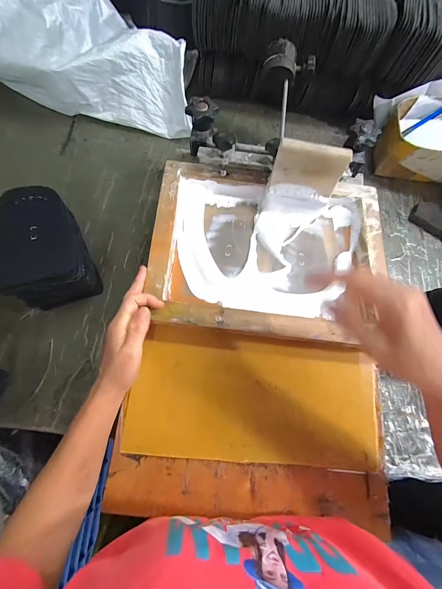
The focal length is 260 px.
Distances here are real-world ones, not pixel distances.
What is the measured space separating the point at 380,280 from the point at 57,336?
447 millimetres

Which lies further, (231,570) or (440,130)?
(440,130)

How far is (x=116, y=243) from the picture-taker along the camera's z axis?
48.3cm

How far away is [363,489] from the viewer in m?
0.35

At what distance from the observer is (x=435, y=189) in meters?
0.56

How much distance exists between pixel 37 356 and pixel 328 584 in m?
0.44

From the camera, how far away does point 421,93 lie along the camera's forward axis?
0.51 metres

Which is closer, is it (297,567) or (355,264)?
(297,567)

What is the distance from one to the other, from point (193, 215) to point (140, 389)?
0.28 m

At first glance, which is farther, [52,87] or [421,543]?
[421,543]

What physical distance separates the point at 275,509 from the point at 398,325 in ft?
0.93

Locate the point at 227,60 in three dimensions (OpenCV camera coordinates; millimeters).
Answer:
(13, -469, 529)

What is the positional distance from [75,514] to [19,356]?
239 millimetres

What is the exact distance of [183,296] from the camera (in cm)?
39.1

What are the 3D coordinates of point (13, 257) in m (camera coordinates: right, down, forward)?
(-0.260, -0.047, 0.331)

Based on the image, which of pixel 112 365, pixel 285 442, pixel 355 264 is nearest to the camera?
pixel 112 365

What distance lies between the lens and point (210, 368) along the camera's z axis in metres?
0.38

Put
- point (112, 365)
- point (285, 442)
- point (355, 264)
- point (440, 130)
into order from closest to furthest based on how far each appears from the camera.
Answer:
point (112, 365)
point (285, 442)
point (355, 264)
point (440, 130)

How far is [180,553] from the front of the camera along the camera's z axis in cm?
19.5

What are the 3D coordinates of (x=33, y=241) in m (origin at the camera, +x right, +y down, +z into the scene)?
(-0.244, -0.069, 0.342)

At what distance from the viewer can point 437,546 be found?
2.075 feet

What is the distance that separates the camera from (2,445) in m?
0.43

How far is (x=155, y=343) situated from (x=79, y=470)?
0.17m
